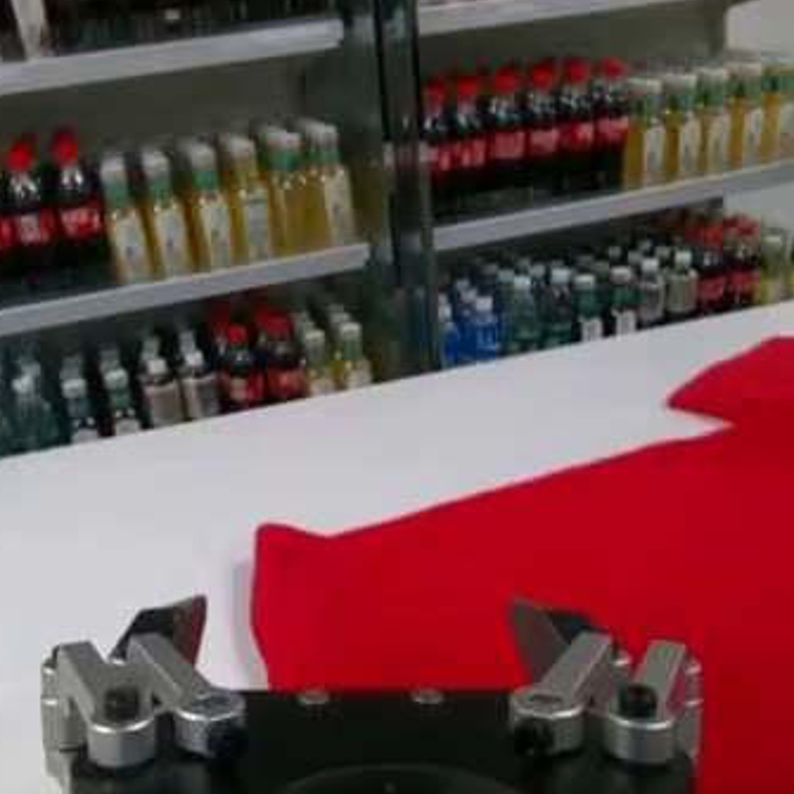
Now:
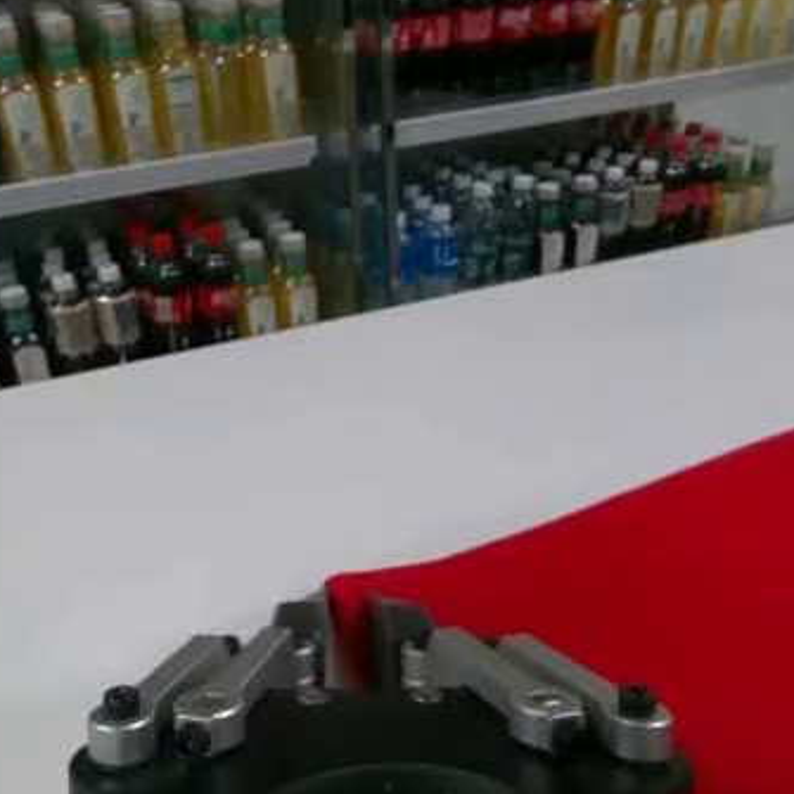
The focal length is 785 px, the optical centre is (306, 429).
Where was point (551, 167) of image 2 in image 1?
[592, 260]
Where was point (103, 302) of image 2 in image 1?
[188, 382]
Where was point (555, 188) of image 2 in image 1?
[592, 280]
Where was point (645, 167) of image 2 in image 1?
[680, 258]
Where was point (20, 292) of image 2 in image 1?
[122, 375]
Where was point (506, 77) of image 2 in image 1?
[539, 186]
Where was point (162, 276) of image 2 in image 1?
[238, 361]
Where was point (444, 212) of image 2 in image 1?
[487, 303]
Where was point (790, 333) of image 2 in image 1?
[622, 402]
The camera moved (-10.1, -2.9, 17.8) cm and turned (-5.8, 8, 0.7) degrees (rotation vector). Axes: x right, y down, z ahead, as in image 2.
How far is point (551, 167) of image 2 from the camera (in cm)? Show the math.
In image 1: (592, 260)
Lens distortion: small
Corrected for the turn = (592, 260) rotated by (5.8, -8, -0.7) degrees = (476, 180)
Disparity in x = 476 - 551 = -75 px
Pixels from centre = 476 - 306 = 170 px
Depth = (focal length * move right - pixels from centre * move ahead) / disparity = (785 * (-10.1) - 170 * 17.8) / (-75) = (-7928.5 - 3026) / (-75) = -10954.5 / (-75) = 146.1 cm
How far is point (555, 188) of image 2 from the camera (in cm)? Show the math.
In image 1: (592, 280)
Lens distortion: small
Corrected for the turn = (592, 280) rotated by (5.8, -8, -0.7) degrees = (476, 201)
Disparity in x = 476 - 555 = -79 px
Pixels from centre = 476 - 306 = 170 px
Depth = (focal length * move right - pixels from centre * move ahead) / disparity = (785 * (-10.1) - 170 * 17.8) / (-79) = (-7928.5 - 3026) / (-79) = -10954.5 / (-79) = 138.7 cm
